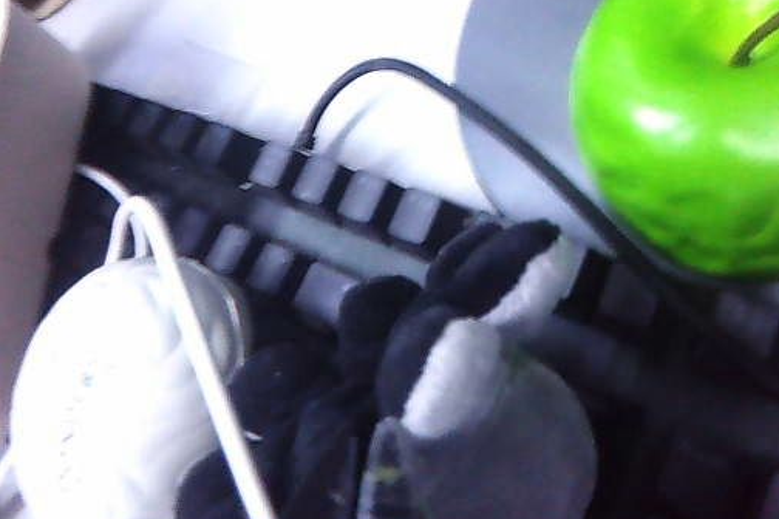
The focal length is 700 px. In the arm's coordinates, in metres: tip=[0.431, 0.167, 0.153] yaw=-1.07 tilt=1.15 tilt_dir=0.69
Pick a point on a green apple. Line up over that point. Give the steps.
Green apple: at (744, 73)
Spot straight below the gripper: (407, 456)
Error right in the picture ≈ 0.062 m
Error up in the picture ≈ 0.070 m
Picture right, in the arm's axes = (cos(yaw), sin(yaw)) = (cos(-1.07), sin(-1.07)) = (0.480, -0.877)
Picture up, in the arm's axes = (-sin(yaw), cos(yaw)) = (0.877, 0.480)
Move = error right × picture right + error up × picture up = 0.062 × (0.480, -0.877) + 0.070 × (0.877, 0.480) = (0.091, -0.021) m
Goal = tip + move = (0.431, 0.167) + (0.091, -0.021) = (0.522, 0.146) m
Length of the move = √(0.091² + (-0.021)²) = 0.093 m
Lined up before the move (within 0.02 m)? 0.093 ≥ 0.02, so no
